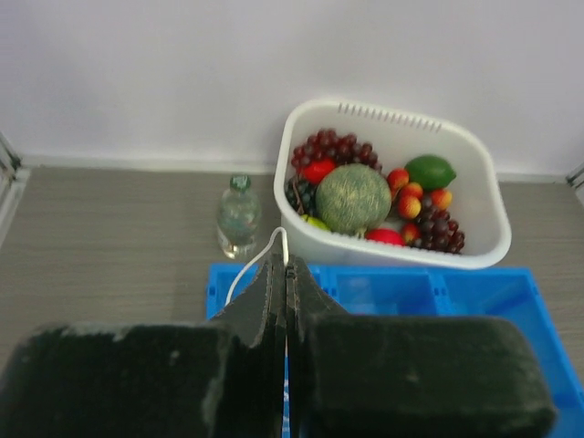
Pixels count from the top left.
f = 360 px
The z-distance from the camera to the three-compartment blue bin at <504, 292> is 54.2 centimetres.
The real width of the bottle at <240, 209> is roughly 5.9 centimetres.
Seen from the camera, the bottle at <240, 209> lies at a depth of 48.4 centimetres.
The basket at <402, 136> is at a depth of 63.6 centimetres.
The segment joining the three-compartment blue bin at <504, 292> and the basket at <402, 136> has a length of 30.4 centimetres.
